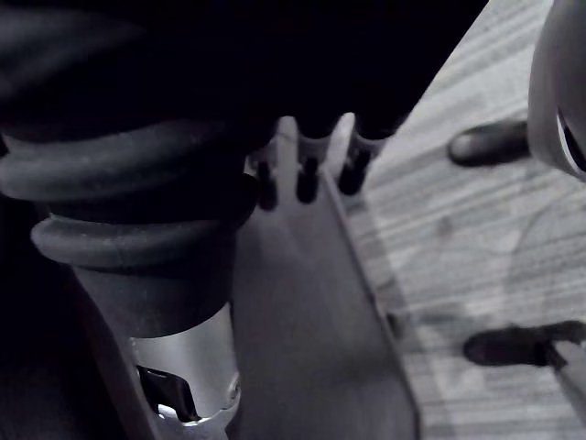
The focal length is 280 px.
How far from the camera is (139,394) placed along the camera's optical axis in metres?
0.088

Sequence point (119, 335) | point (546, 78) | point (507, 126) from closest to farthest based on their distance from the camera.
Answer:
1. point (119, 335)
2. point (546, 78)
3. point (507, 126)

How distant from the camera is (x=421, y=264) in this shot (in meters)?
0.576

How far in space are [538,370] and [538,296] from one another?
151 mm

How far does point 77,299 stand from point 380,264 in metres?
0.592

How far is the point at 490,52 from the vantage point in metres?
0.480

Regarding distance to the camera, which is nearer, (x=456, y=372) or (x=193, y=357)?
(x=193, y=357)

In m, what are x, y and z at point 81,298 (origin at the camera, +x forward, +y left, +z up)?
(0.090, 0.066, -0.022)

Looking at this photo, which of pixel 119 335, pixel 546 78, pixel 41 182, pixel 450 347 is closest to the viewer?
pixel 41 182

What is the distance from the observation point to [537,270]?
0.500 m

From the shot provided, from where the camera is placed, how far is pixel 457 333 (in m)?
0.570

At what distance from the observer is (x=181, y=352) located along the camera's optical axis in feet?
0.237

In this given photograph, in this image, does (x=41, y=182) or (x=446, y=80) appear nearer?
(x=41, y=182)

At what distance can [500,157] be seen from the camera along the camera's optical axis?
19.57 inches

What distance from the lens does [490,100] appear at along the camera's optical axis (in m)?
0.491

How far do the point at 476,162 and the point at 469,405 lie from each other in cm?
50.4

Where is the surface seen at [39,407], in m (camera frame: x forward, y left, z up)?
(0.076, 0.069, -0.049)

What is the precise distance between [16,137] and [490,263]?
0.654 metres

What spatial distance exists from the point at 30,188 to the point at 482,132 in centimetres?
62.9

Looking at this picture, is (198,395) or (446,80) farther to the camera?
(446,80)

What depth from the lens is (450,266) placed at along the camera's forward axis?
0.555m

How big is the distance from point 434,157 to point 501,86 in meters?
0.152

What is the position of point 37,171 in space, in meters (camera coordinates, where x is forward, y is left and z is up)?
(0.046, 0.042, 0.010)
